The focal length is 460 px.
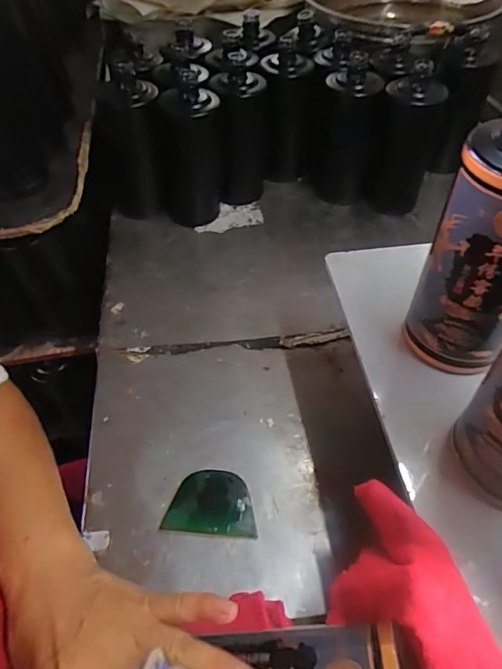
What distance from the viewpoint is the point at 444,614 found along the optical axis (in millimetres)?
232

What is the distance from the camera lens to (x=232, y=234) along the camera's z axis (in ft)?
2.250

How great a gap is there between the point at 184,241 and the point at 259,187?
146 millimetres

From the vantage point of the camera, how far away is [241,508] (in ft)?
1.335

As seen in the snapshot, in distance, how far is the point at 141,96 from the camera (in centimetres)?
61.2

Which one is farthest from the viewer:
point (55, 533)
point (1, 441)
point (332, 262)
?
point (332, 262)

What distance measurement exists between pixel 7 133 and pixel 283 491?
494 mm

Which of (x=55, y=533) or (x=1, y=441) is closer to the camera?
(x=55, y=533)

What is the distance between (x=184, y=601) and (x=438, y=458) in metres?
0.197

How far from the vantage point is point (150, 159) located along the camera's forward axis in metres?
0.682

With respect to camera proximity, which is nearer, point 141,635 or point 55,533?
point 141,635

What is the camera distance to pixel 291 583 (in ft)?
1.227

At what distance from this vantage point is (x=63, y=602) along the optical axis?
0.254 meters

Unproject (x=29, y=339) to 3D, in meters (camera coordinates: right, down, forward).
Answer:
(-0.319, 0.007, 0.664)

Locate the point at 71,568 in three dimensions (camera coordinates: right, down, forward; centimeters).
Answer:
(-11.0, 14.3, 27.9)

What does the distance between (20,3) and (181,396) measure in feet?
1.585

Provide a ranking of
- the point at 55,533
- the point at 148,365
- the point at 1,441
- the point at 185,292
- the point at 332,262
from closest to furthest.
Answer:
the point at 55,533 → the point at 1,441 → the point at 332,262 → the point at 148,365 → the point at 185,292

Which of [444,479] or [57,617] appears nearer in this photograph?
[57,617]

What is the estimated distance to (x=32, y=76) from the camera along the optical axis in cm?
57.3

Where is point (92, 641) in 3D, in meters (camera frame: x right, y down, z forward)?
(-0.080, 0.155, 0.231)

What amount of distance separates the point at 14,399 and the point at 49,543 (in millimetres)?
140

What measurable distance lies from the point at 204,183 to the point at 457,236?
19.34 inches

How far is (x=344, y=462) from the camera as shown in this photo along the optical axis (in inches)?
17.22
